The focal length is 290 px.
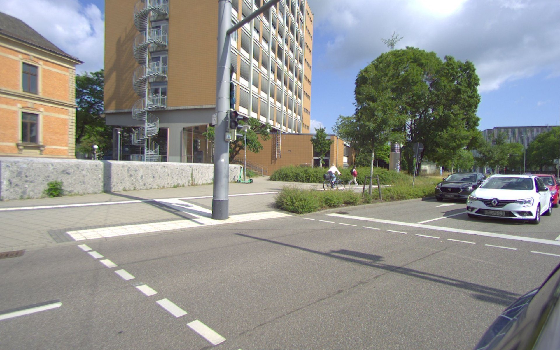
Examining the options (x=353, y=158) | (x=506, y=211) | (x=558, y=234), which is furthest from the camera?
(x=353, y=158)

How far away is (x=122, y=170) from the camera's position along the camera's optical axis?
538 inches

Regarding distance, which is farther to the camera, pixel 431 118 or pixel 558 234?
pixel 431 118

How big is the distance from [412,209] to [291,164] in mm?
17267

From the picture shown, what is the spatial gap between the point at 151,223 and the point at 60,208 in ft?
12.1

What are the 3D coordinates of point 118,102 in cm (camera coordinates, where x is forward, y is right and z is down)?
(3728, -2027, -858)

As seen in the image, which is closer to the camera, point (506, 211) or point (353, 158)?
point (506, 211)

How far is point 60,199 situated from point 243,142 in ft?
69.5

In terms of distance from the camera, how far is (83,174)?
12.1 metres

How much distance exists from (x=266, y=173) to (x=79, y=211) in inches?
1056

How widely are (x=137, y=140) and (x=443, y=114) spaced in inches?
1602

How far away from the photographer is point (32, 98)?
82.8 feet

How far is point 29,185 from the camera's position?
1047 centimetres

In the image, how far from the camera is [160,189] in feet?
48.4

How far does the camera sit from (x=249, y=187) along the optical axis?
17.3 metres

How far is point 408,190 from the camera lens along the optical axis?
15.1m

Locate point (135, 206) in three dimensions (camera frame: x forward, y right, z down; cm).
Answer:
(974, -474, 114)

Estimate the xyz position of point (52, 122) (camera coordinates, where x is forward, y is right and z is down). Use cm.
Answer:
(2693, -2082, -444)

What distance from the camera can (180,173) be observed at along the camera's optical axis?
1680cm

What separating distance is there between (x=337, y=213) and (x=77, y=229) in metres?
7.64

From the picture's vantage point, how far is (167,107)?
3468 cm

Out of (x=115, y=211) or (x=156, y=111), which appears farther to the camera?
(x=156, y=111)

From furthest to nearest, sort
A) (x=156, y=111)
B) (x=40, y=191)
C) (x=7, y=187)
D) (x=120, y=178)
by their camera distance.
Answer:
1. (x=156, y=111)
2. (x=120, y=178)
3. (x=40, y=191)
4. (x=7, y=187)
